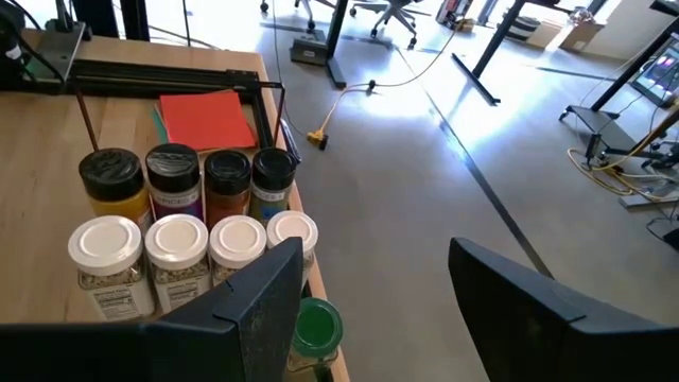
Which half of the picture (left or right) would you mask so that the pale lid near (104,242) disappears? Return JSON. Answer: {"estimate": "left"}
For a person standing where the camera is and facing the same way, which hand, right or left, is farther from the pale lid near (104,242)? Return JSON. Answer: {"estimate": "right"}
